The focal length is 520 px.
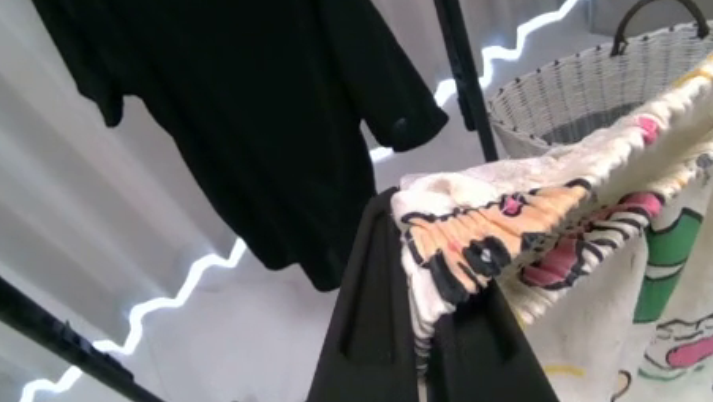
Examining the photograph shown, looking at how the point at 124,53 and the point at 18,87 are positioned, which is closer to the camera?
the point at 124,53

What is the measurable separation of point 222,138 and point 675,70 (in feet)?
2.66

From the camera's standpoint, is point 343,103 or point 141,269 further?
point 141,269

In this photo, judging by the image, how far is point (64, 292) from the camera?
107.4 cm

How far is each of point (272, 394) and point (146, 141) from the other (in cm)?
61.9

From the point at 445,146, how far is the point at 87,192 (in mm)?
865

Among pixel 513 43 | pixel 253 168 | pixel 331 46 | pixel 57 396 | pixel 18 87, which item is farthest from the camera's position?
pixel 513 43

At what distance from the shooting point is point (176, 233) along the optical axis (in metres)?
1.13

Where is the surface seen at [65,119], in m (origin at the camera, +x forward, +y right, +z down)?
(0.933, -0.522, -0.145)

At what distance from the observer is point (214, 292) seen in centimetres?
126.6

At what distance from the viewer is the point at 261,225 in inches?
32.77

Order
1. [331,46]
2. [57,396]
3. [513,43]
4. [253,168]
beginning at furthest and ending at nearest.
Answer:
[513,43]
[57,396]
[253,168]
[331,46]

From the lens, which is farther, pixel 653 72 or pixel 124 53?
pixel 653 72

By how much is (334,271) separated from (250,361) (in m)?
0.52

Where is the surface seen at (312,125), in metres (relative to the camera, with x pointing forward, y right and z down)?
(0.636, -0.055, -0.090)

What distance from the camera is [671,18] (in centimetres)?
151.9

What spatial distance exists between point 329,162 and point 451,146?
0.80m

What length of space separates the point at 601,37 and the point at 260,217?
1442mm

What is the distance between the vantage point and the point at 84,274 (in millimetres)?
1073

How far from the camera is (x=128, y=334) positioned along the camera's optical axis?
1.20 m

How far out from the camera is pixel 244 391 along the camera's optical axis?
1191 millimetres

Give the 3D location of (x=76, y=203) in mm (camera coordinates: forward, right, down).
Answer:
(1011, -547, 6)

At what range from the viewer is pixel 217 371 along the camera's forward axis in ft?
4.10
